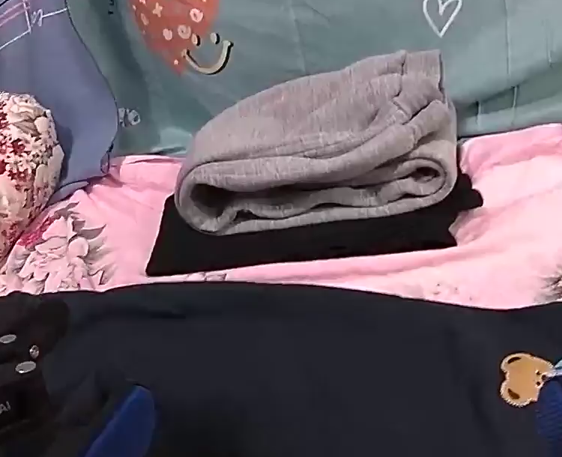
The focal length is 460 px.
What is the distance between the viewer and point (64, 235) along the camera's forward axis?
21.04 inches

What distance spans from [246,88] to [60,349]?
39.1 cm

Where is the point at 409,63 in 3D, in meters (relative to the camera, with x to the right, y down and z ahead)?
(0.117, -0.158, 0.406)

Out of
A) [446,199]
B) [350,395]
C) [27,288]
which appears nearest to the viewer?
[350,395]

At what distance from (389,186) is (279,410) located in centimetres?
19.7

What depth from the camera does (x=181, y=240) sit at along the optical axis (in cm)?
41.1

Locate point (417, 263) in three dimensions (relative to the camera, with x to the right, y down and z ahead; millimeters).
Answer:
(106, 27, 348)

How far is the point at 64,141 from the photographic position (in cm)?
64.5

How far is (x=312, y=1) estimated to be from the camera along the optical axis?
19.32 inches

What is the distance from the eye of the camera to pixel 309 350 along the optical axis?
0.299m

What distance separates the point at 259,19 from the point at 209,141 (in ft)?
0.686

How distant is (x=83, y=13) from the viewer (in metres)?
0.586

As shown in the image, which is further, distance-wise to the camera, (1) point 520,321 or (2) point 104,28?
(2) point 104,28

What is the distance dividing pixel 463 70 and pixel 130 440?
49.4 cm

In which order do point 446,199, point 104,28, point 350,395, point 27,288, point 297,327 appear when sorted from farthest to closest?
point 104,28, point 27,288, point 446,199, point 297,327, point 350,395

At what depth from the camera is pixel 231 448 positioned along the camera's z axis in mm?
248

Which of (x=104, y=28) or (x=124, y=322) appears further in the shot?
(x=104, y=28)

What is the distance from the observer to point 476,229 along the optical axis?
1.183 feet

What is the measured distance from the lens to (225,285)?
35.4 cm

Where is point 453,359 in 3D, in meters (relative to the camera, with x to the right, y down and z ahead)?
(0.106, 0.082, 0.265)

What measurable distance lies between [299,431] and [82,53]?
577 mm

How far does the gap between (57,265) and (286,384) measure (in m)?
0.331

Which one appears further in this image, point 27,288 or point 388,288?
point 27,288
